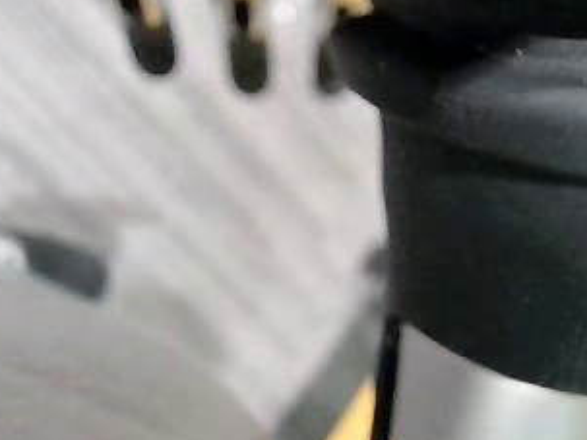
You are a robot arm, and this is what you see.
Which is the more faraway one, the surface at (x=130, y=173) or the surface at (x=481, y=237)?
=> The surface at (x=130, y=173).
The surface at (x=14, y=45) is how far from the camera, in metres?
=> Roughly 0.553 metres.
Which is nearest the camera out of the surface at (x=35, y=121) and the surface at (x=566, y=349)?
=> The surface at (x=566, y=349).
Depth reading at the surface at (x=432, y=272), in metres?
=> Roughly 0.080 metres.
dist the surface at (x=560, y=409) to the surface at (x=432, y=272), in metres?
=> Roughly 0.025 metres.
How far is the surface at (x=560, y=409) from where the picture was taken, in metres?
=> Roughly 0.081 metres.
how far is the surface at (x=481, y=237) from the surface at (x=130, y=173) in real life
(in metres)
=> Roughly 0.576 metres.
